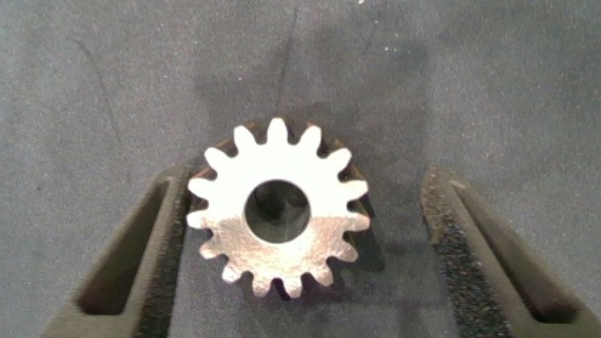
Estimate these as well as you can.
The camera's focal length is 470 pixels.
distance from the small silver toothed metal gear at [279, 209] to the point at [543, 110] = 0.074 metres
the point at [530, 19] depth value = 0.124 metres
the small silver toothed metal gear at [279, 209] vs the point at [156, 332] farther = The small silver toothed metal gear at [279, 209]
